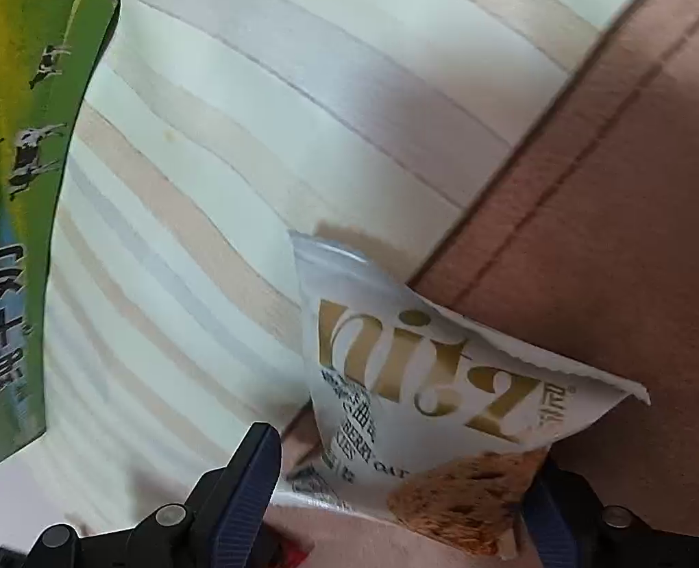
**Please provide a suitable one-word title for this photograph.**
Snack

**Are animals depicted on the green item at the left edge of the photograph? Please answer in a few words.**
Yes, animals are depicted.

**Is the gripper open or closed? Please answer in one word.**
Open

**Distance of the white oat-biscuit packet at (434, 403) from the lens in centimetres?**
roughly 8.4 centimeters

